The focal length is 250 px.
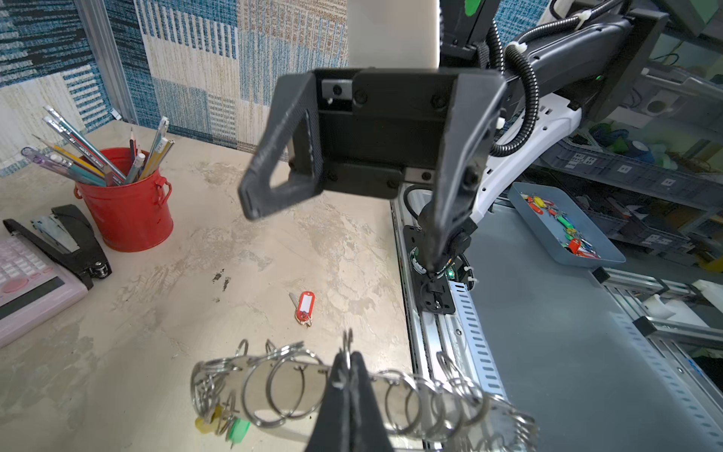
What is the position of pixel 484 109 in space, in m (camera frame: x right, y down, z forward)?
(0.054, -0.040, 0.100)

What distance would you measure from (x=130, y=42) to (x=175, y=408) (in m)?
0.71

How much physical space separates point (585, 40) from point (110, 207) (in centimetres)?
58.6

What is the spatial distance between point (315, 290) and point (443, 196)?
1.203 ft

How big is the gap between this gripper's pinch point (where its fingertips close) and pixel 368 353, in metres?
0.30

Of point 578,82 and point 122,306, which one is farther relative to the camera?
point 122,306

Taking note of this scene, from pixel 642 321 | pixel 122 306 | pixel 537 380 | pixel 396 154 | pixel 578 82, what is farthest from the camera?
pixel 642 321

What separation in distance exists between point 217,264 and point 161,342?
12.1 centimetres

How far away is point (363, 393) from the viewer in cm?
7.3

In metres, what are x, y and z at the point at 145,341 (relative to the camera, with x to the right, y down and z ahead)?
(-0.247, 0.141, 0.311)

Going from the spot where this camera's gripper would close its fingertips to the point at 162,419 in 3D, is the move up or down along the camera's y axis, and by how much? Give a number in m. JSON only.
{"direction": "down", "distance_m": 0.146}

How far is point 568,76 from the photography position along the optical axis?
0.900ft

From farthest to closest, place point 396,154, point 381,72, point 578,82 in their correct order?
point 578,82
point 396,154
point 381,72

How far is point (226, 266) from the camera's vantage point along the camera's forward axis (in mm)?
410

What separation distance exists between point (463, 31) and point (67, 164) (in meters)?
0.41

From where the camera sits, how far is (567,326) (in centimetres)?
49.0

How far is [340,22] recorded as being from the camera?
52.9cm

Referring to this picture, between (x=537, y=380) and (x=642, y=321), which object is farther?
(x=642, y=321)

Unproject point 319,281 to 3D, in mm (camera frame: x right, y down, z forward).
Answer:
(-46, 101, 430)

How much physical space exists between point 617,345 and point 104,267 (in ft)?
2.88

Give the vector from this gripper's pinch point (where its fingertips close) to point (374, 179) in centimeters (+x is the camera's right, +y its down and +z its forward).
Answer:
(1.7, -7.3, 6.2)

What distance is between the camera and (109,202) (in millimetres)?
330

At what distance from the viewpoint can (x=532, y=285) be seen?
0.55 metres

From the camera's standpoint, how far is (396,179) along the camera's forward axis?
15.2 cm

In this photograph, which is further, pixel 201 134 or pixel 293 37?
pixel 201 134

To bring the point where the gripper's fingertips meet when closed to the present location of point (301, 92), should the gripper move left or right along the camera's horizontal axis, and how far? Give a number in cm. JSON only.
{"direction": "left", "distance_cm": 2.1}

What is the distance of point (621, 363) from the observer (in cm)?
45.9
